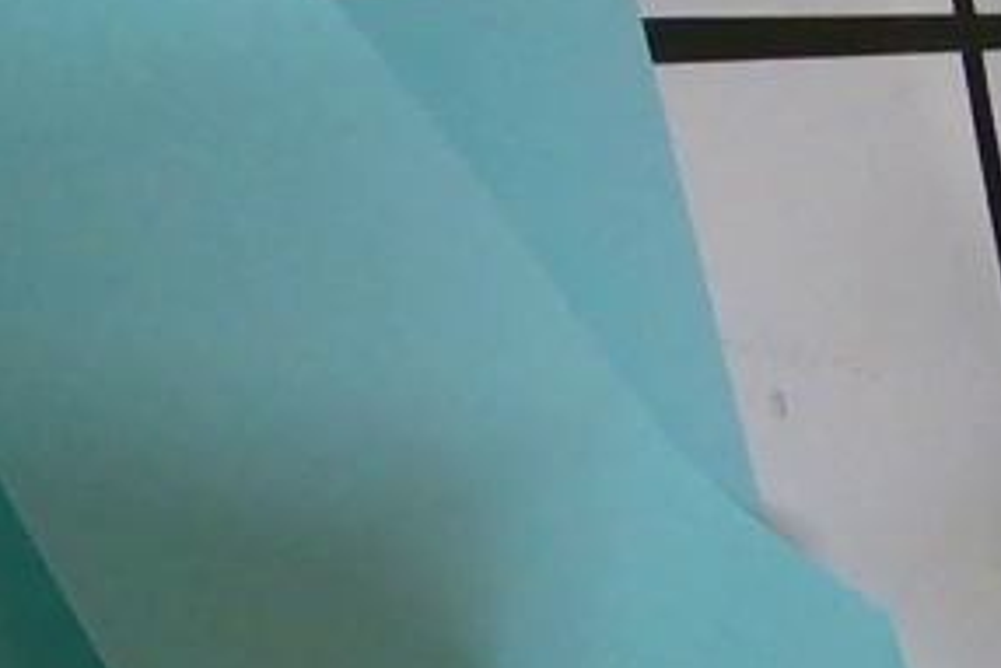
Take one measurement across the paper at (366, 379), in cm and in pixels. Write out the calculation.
Physical size ≈ 3.7 cm
Edge pixels: (87, 627), (519, 244)
Apparent size = √((519 - 87)² + (627 - 244)²) = 577 px
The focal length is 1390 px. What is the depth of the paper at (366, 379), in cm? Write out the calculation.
Distance from the camera = focal length · physical size / apparent size = 1390 · 3.7 / 577 = 8.9 cm
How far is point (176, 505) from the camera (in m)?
0.081
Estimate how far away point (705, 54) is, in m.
0.121
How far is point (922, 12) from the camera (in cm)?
14.1
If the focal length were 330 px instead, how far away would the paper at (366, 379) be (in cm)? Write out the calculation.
Distance from the camera = focal length · physical size / apparent size = 330 · 3.7 / 577 = 2.1 cm
